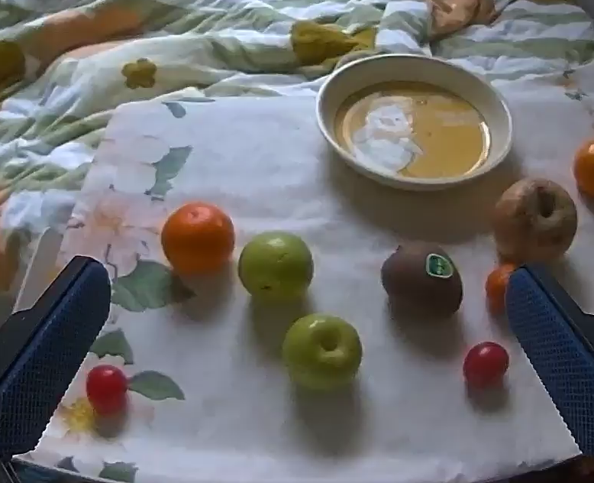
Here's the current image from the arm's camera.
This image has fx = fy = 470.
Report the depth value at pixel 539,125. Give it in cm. 46.2 cm.
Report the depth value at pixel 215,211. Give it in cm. 36.4 cm.
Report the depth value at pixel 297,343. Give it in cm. 29.1 cm.
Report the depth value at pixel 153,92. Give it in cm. 80.4 cm.
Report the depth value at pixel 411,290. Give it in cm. 32.4 cm.
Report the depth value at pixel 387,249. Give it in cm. 38.3 cm.
